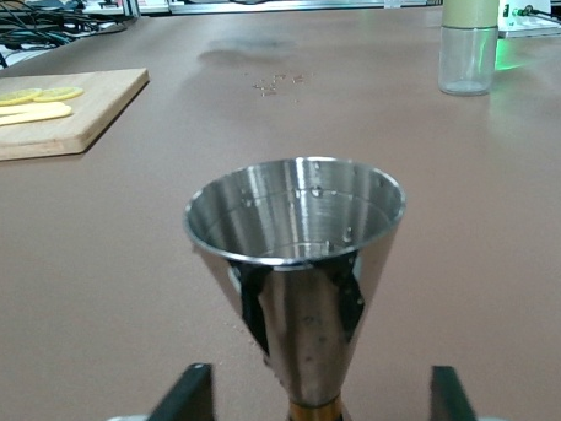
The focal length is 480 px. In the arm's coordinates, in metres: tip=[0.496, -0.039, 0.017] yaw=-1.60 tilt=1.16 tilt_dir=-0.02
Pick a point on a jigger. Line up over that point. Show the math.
Jigger: at (292, 235)
Going straight down, the gripper lands at: (323, 382)
Offset right in the picture ~ -0.002 m
Offset up in the picture ~ -0.010 m (measured in the arm's xy plane; from this camera angle, the point appears above the landing spot)
Picture right, in the arm's axes = (cos(yaw), sin(yaw)) = (cos(-1.60), sin(-1.60)) = (-0.029, -1.000)
Picture up, in the arm's axes = (-sin(yaw), cos(yaw)) = (1.000, -0.029)
Move = offset right * picture right + offset up * picture up = -0.002 * (-0.029, -1.000) + (-0.010) * (1.000, -0.029) = (-0.010, 0.002) m
Goal = tip + move = (0.496, -0.039) + (-0.010, 0.002) = (0.486, -0.037) m
Length of the move = sqrt((-0.010)**2 + 0.002**2) = 0.010 m
Lined up before moving (within 0.02 m)? 0.010 < 0.02, so yes
